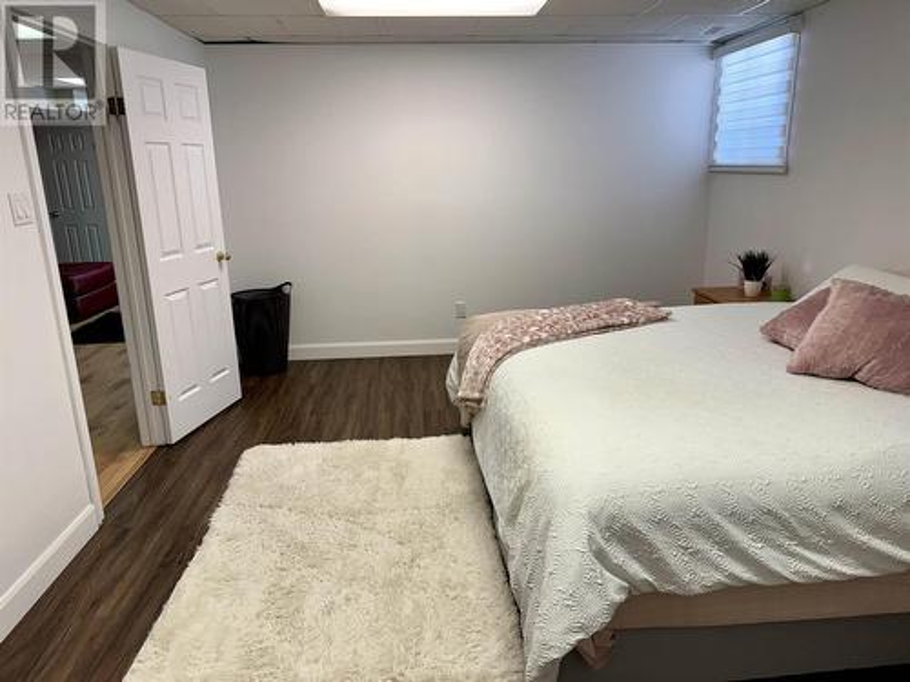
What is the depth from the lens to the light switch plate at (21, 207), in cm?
217.4
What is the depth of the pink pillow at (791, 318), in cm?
254.9
